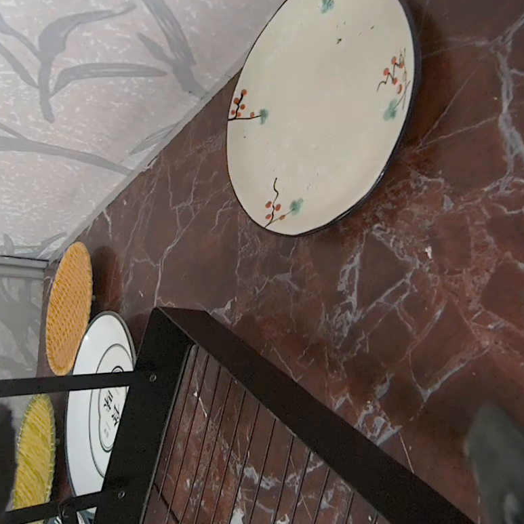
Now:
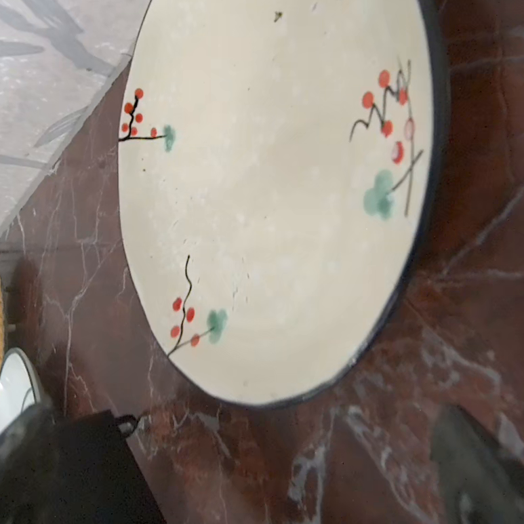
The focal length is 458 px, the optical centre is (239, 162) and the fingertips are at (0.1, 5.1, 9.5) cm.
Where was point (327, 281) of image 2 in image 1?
[364, 158]
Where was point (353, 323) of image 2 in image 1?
[378, 165]
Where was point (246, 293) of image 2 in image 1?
[316, 183]
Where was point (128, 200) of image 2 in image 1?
[234, 156]
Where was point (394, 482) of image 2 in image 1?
[396, 250]
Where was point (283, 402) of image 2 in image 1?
[341, 216]
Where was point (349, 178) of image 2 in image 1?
[377, 108]
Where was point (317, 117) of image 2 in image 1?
[359, 85]
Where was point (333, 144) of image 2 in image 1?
[368, 95]
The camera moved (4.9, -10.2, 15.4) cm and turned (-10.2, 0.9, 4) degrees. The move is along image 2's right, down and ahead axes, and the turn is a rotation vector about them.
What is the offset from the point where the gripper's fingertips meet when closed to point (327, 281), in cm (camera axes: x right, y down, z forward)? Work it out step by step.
Same point in image 1: (364, 158)
Lens distortion: small
With the camera's turn undone = (364, 158) rotated by (10.2, -0.9, -4) degrees = (355, 67)
Disparity in y = 67 - 281 = -214 px
Pixels from centre = 67 - 162 = -95 px
Depth = (focal length × move down - pixels from centre × move ahead) / disparity = (458 × (-10.2) - (-95) × 15.4) / (-214) = (-4671.6 - (-1463)) / (-214) = -3208.6 / (-214) = 15.0 cm
Right of the camera ≈ 2.9 cm
Down from the camera ≈ 3.6 cm
From the fingertips = (right, down, depth) - fingertips = (2.9, 3.6, 15.0) - (0.1, 5.1, 9.5) = (2.8, -1.5, 5.5) cm
Between the fingers? no
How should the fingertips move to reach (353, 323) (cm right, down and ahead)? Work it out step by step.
Same point in image 1: (378, 165)
Lens distortion: small
With the camera's turn undone = (378, 165) rotated by (10.2, -0.9, -4) degrees = (369, 73)
Disparity in y = 73 - 323 = -250 px
Pixels from centre = 73 - 162 = -89 px
Depth = (focal length × move down - pixels from centre × move ahead) / disparity = (458 × (-10.2) - (-89) × 15.4) / (-250) = (-4671.6 - (-1370.6)) / (-250) = -3301 / (-250) = 13.2 cm
Right of the camera ≈ 3.3 cm
Down from the camera ≈ 4.3 cm
From the fingertips = (right, down, depth) - fingertips = (3.3, 4.3, 13.2) - (0.1, 5.1, 9.5) = (3.2, -0.8, 3.7) cm
Between the fingers? no
